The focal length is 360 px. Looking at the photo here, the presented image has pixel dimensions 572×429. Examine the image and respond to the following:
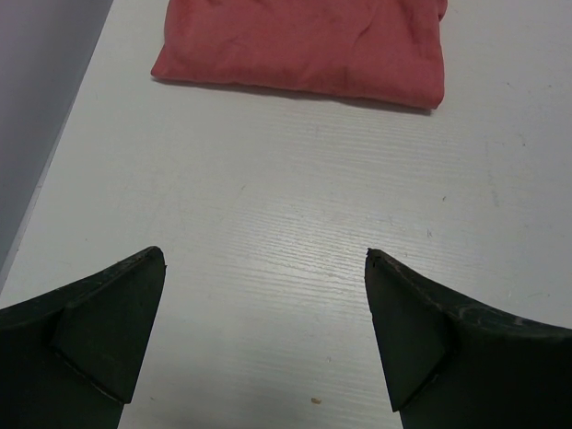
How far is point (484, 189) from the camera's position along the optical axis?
301mm

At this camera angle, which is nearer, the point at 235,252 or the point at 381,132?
the point at 235,252

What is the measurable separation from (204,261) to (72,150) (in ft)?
0.511

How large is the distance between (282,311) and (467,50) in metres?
0.294

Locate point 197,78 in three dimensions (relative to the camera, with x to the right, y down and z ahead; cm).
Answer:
(-7.8, -12.0, 31.6)

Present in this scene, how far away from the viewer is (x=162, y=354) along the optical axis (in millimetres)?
261

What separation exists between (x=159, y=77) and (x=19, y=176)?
147mm

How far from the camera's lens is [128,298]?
0.372 feet

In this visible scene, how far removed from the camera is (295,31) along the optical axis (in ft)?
1.001

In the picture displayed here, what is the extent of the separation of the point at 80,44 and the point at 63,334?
0.362 m

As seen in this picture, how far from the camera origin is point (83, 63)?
1.124ft

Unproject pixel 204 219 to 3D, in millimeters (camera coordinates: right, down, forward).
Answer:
(-65, 4, 291)

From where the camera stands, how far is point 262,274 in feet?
0.914

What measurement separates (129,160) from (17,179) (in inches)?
3.78

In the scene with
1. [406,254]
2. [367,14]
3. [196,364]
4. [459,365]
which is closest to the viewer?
[459,365]

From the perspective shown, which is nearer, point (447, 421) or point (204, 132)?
point (447, 421)

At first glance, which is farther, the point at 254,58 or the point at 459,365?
the point at 254,58

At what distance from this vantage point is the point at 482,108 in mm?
323

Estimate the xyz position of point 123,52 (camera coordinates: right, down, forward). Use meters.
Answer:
(-0.154, -0.154, 0.336)

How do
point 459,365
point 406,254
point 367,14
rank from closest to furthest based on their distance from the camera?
point 459,365 → point 406,254 → point 367,14

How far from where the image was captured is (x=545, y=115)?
12.67 inches

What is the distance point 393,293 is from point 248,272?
17.9cm

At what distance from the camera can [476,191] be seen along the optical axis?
0.300 metres
